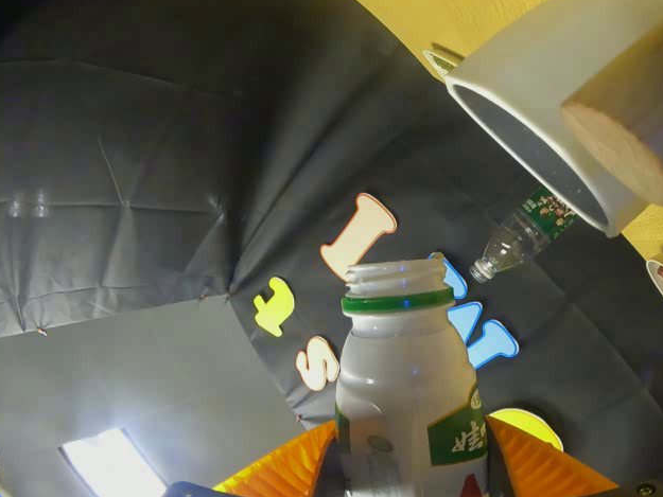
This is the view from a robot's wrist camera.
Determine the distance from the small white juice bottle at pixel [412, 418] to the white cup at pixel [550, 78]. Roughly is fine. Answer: 0.11 m.
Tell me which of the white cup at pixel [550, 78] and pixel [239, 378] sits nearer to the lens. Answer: The white cup at pixel [550, 78].
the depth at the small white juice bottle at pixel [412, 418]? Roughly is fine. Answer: 0.09 m.
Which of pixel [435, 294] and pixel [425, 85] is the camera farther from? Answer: Pixel [425, 85].
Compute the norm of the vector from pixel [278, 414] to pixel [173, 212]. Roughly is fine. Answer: 1.02 m.
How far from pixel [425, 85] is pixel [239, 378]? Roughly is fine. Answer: 1.45 m.
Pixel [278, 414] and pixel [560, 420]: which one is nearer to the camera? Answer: Pixel [560, 420].
